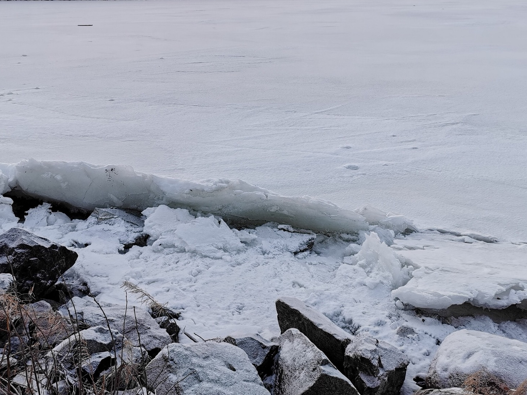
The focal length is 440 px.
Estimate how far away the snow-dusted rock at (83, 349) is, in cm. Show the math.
Edge pixels: (46, 361), (122, 335)
Real size: about 35.1 cm
Size in pixels = sqrt((122 - 46)^2 + (361 - 335)^2) = 80 px
Depth = focal length * real size / size in pixels = 440 * 35.1 / 80 = 193.1 cm
